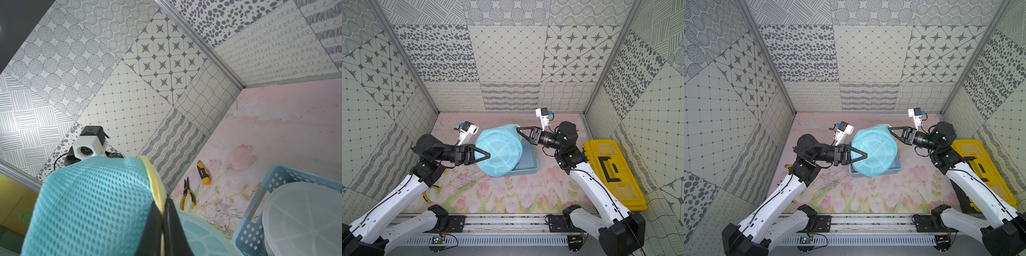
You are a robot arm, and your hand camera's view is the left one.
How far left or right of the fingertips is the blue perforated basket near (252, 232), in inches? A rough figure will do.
9 in right.
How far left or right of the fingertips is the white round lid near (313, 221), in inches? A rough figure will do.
12 in right.
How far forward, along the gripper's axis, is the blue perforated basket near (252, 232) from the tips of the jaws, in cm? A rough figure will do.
About 14 cm.
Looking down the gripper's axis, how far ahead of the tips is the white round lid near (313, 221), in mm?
About 112 mm.
